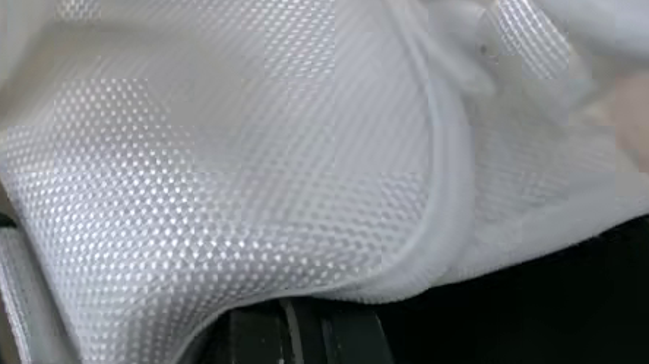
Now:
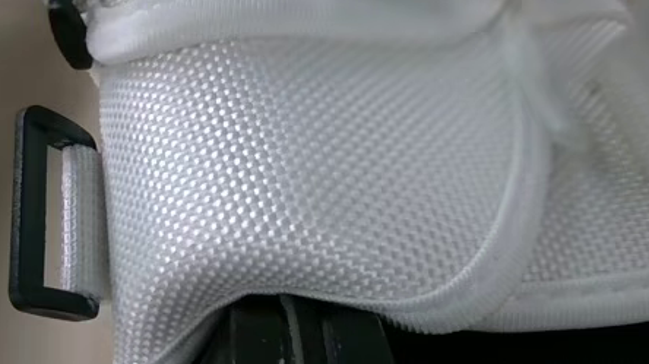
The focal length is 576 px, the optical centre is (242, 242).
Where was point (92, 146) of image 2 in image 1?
on the gripper
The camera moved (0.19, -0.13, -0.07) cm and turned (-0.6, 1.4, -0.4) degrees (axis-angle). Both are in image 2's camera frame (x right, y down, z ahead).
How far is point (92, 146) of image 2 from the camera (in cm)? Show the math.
In image 1: it moves with the camera, so can't triangulate
Estimated depth ≈ 10.0 cm
